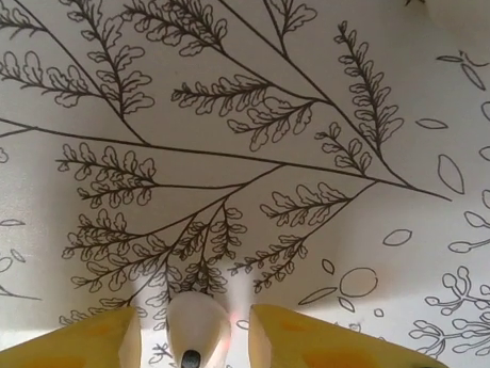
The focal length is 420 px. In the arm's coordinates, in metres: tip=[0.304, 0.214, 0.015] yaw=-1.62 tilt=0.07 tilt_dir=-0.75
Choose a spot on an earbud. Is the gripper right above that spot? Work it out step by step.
Earbud: at (198, 329)
Spot straight below the gripper: (195, 324)
Gap right in the picture ~ 0.001 m
Gap up in the picture ~ 0.001 m
Picture right, in the arm's axes = (cos(yaw), sin(yaw)) = (cos(-1.62), sin(-1.62)) = (-0.049, -0.999)
Picture up, in the arm's axes = (-sin(yaw), cos(yaw)) = (0.999, -0.049)
Move = gap right * picture right + gap up * picture up = 0.001 * (-0.049, -0.999) + 0.001 * (0.999, -0.049) = (0.001, -0.001) m
Goal = tip + move = (0.304, 0.214) + (0.001, -0.001) = (0.305, 0.213) m
Distance to move = sqrt(0.001**2 + (-0.001)**2) = 0.001 m
Lined up (within 0.02 m)? 0.001 < 0.02, so yes
